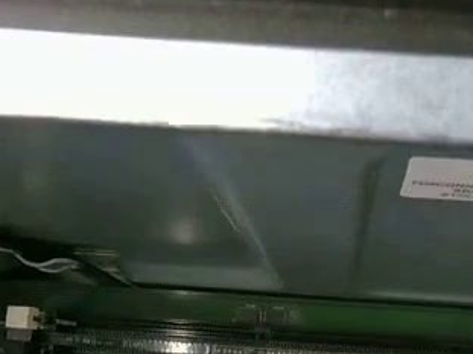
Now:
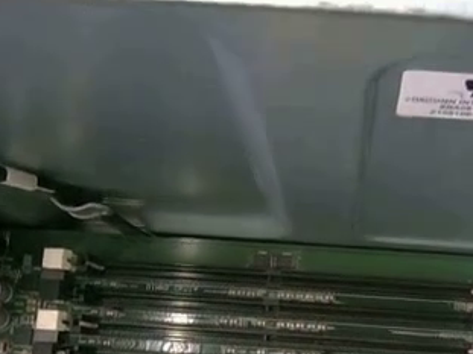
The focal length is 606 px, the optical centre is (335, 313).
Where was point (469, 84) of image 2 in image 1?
out of view
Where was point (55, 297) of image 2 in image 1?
out of view
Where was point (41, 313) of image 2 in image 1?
out of view
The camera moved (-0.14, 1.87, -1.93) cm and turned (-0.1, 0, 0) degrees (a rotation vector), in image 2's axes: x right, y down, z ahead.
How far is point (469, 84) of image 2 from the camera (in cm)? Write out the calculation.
In image 1: out of view, so can't triangulate
Depth ≈ 9.8 cm
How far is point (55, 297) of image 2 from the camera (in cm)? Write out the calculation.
In image 1: out of view, so can't triangulate
Depth ≈ 19.2 cm
